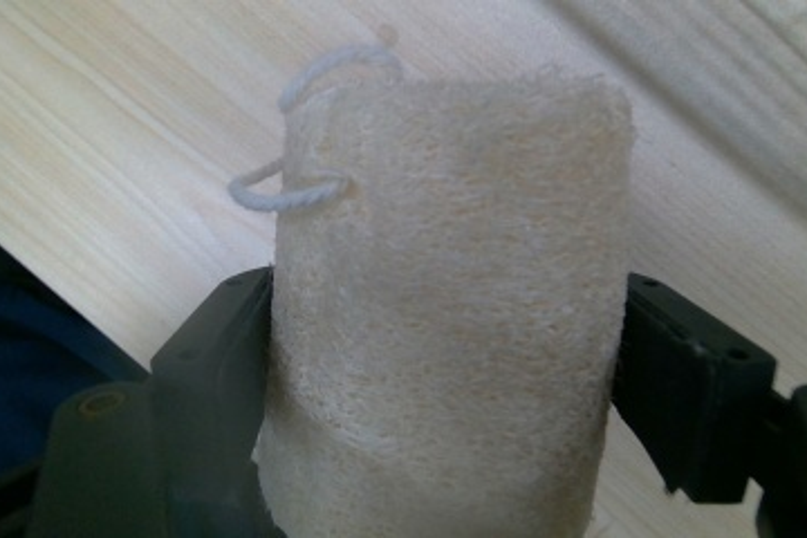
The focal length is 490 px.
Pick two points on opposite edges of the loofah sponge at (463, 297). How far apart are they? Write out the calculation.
Real size ~ 5.4 cm
Edges: (274, 288), (621, 305)
Size in pixels = sqrt((621 - 274)**2 + (305 - 288)**2) = 347 px
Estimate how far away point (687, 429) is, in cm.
7.1
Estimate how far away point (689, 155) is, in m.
0.124
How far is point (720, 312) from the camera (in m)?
0.132
